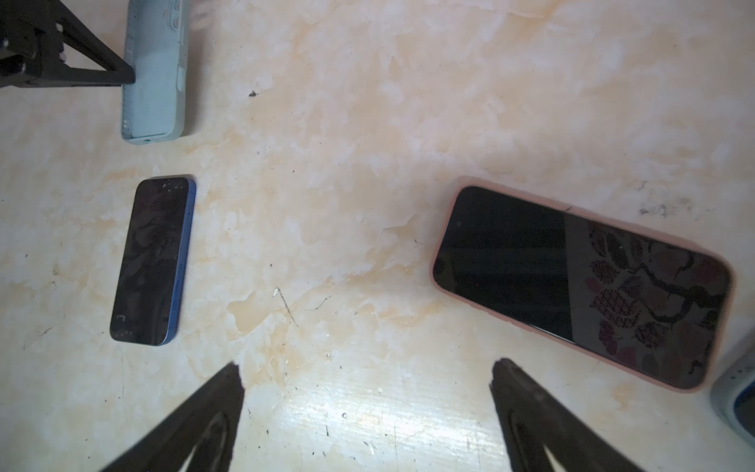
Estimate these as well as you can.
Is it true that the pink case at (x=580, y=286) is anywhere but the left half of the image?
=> yes
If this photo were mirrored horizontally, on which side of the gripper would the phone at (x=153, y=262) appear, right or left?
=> right
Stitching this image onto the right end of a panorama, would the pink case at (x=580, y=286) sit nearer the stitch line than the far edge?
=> no
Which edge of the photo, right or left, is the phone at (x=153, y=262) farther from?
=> right
